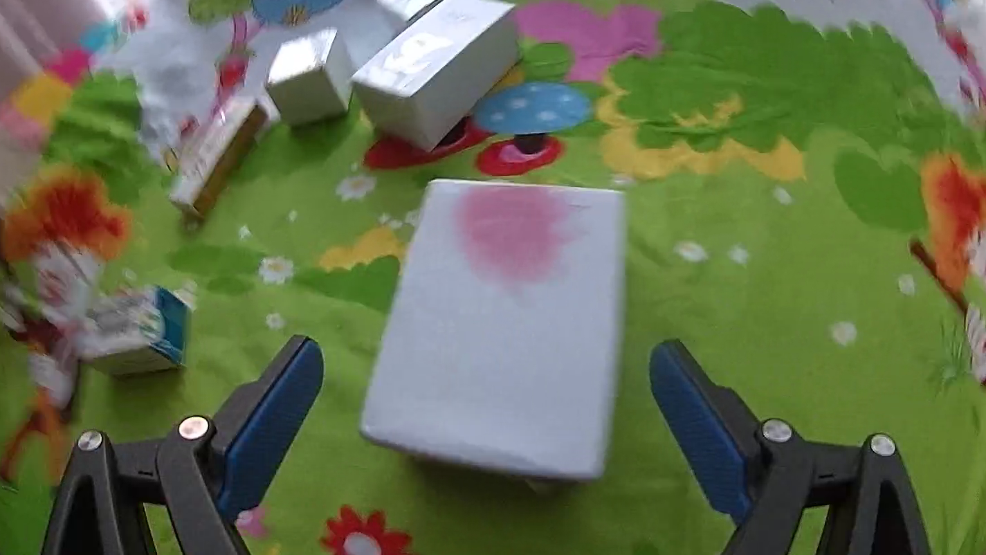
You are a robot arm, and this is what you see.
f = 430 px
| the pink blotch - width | 3.5 cm. |
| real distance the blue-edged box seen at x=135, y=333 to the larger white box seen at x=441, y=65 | 19.7 cm. |
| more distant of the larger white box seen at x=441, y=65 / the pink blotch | The larger white box. |
